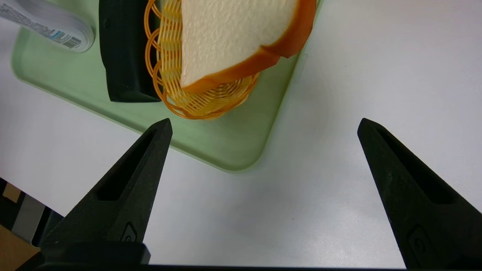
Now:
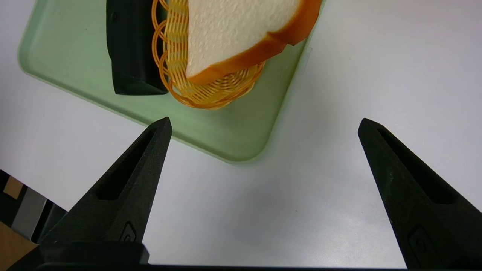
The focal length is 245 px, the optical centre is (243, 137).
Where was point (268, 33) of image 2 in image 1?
[261, 46]
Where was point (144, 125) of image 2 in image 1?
[140, 132]
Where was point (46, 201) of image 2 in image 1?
[45, 207]
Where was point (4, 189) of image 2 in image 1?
[3, 193]
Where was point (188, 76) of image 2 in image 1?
[182, 85]
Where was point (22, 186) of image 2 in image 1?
[20, 192]
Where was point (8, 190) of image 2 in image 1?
[7, 194]
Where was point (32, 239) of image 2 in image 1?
[33, 243]
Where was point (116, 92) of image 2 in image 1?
[111, 100]
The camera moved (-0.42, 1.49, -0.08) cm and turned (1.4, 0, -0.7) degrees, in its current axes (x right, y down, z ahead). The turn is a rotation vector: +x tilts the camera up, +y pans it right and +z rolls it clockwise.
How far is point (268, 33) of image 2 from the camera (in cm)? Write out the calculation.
Match in image 1: (261, 46)
Lens distortion: small
Without the rotation = (261, 46) rotated by (-1.4, 0, 0.7) degrees = (262, 53)
Parallax in y = 53 - 33 = 20 px
Pixels from centre = 53 - 137 = -84 px
Depth = (focal length * move down - pixels from centre * move ahead) / parallax = (245 * 1.49 - (-84) * (-0.08)) / 20 = (365.05 - 6.72) / 20 = 358.33 / 20 = 17.9 cm
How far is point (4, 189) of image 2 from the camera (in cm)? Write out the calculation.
Match in image 1: (3, 193)
Lens distortion: small
Without the rotation = (3, 193) rotated by (-1.4, 0, 0.7) degrees = (1, 196)
Parallax in y = 196 - 189 = 7 px, too small to triangulate
Estimated depth ~ 49.9 cm
